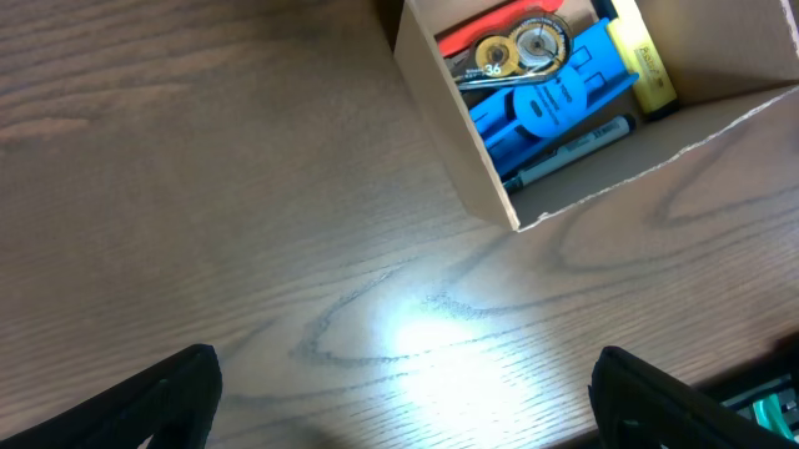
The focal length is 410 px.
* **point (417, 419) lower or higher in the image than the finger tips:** lower
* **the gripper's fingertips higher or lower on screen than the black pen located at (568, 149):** lower
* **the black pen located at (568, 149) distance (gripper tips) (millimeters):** 257
